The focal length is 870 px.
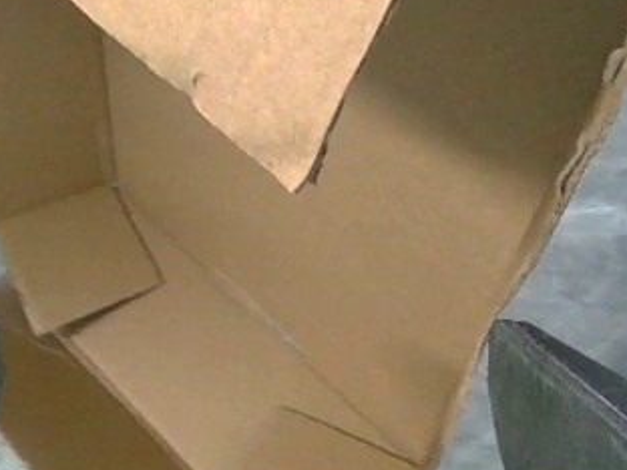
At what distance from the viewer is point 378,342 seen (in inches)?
11.36

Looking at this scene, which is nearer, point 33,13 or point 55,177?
point 33,13

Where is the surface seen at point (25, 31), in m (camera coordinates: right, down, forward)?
(-0.101, -0.071, 0.301)

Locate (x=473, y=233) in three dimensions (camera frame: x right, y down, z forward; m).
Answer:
(0.041, 0.000, 0.225)

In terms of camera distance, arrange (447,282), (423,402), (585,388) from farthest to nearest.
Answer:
(423,402)
(447,282)
(585,388)

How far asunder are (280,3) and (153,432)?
0.261 m

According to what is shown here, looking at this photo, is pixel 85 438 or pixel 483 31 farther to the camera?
pixel 85 438

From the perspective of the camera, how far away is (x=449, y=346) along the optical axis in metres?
0.259

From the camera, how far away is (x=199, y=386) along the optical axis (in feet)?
1.111

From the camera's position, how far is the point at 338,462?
0.314 meters

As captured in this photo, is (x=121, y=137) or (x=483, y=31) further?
(x=121, y=137)

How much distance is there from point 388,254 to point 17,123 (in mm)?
160

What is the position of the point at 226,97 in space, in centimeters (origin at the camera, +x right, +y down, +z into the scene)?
(-1.1, -1.7, 10.5)

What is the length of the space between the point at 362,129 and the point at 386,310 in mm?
64

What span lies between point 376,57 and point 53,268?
0.191 m

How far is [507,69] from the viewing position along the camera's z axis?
0.190 metres

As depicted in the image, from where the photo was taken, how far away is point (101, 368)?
348 mm

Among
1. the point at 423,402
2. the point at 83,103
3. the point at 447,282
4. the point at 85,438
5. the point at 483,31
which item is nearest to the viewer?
the point at 483,31

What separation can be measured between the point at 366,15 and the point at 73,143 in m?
0.278

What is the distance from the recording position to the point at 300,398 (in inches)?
13.06

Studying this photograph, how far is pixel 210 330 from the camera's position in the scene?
1.147ft

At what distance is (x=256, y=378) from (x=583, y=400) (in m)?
0.243

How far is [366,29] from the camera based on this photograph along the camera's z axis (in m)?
0.093
